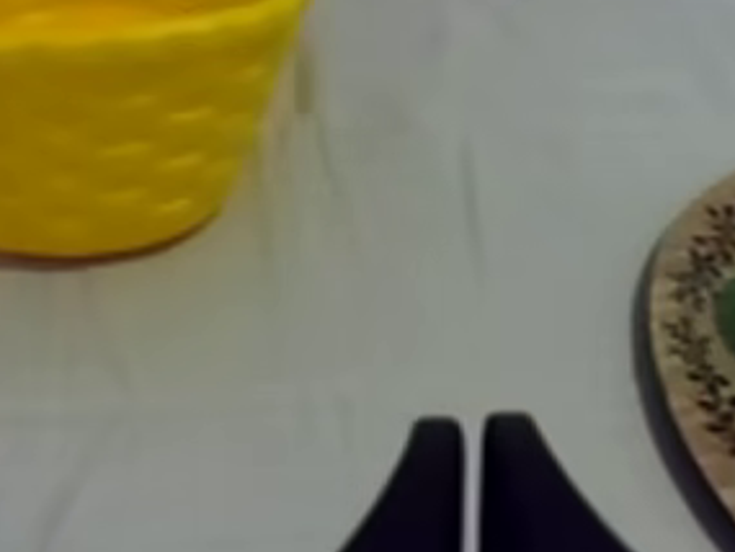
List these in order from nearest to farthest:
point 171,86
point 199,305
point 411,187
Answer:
point 171,86, point 199,305, point 411,187

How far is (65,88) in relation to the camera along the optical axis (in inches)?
13.34

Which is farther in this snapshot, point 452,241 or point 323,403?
point 452,241

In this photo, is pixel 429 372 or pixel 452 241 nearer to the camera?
pixel 429 372

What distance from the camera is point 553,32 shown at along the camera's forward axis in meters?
0.592

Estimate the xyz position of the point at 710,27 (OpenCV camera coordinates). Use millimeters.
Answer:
(228, -168, 628)

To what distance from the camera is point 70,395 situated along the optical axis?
0.365m

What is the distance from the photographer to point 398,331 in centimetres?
40.6

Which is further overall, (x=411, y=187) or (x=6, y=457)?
(x=411, y=187)

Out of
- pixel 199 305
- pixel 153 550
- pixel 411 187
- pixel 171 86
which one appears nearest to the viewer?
pixel 153 550

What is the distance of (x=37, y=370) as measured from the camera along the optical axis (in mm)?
371

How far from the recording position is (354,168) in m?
0.481

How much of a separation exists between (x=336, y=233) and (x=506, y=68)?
17.4 centimetres

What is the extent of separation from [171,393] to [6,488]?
74 millimetres

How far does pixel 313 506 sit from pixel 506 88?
0.949 feet

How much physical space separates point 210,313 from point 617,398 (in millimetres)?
167

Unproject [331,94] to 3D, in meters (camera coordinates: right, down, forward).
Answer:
(-0.020, -0.096, 0.523)

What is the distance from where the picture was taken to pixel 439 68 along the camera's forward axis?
55.0 centimetres

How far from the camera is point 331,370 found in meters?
0.386

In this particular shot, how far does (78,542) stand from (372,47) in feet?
1.112

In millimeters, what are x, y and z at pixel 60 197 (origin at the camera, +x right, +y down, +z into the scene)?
(-121, -31, 380)

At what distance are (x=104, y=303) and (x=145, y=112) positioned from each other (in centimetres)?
8.7

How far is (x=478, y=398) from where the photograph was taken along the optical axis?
381mm
